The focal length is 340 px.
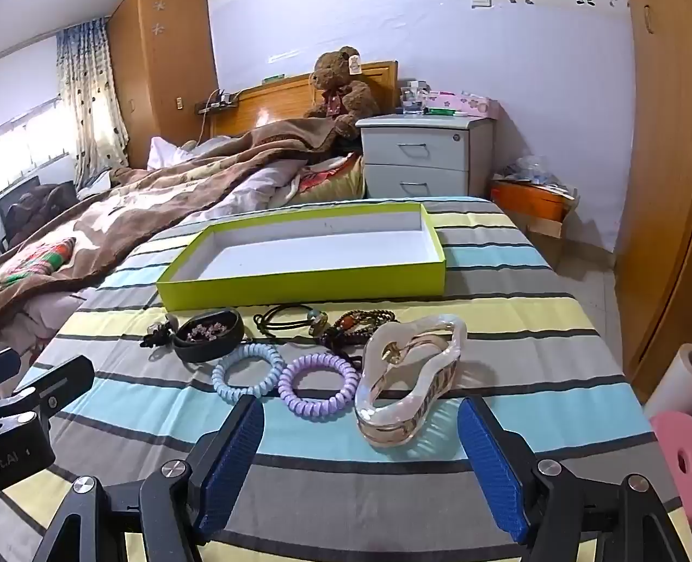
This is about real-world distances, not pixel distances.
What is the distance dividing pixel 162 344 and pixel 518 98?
149.3cm

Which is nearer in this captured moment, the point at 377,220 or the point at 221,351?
the point at 221,351

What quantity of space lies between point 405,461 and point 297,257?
10.29 inches

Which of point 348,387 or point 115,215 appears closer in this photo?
point 348,387

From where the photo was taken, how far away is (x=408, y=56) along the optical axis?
4.264ft

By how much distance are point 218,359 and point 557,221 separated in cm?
125.2

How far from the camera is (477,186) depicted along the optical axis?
112.5 cm

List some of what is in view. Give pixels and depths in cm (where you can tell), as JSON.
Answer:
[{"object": "empty lime-green box", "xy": [301, 282], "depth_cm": 28.4}, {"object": "blue coil tie", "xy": [246, 372]}, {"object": "purple coil tie", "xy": [317, 385]}, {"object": "black cord tie", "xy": [288, 317]}]

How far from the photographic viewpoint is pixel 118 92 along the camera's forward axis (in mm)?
1945

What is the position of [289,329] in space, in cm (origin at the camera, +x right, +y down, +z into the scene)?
(-4.6, 3.9, 26.7)

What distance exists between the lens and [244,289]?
0.960ft

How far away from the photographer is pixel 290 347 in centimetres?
25.1

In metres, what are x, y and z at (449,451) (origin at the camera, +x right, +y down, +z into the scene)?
(0.056, 0.092, 0.160)

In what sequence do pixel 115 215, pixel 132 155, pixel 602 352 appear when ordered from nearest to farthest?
pixel 602 352
pixel 115 215
pixel 132 155

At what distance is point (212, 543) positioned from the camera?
4.81 inches

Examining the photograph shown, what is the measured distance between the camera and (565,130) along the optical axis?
1.073m

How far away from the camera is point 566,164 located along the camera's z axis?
44.76 inches

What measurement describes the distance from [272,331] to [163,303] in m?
0.137
